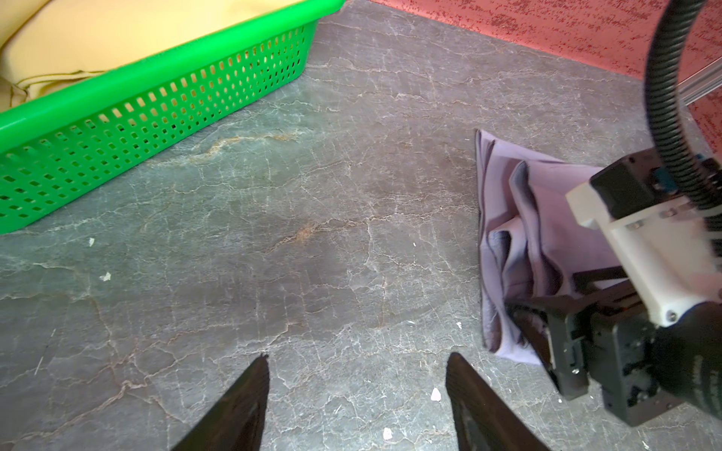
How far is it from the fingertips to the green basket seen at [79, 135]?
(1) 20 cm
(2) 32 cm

(1) 20 cm

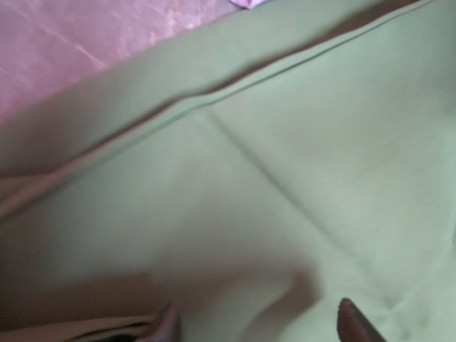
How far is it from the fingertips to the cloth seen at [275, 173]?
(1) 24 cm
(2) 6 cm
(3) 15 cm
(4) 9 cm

(2) 6 cm

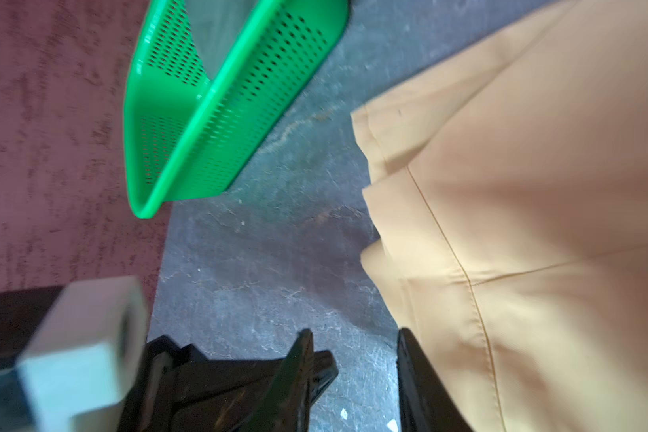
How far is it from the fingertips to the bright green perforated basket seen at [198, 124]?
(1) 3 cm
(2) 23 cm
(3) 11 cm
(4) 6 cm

(2) 23 cm

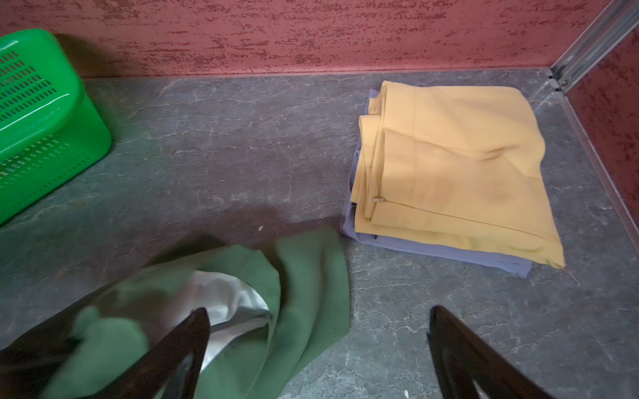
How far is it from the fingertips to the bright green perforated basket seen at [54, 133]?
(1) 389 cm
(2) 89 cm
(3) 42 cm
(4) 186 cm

(3) 42 cm

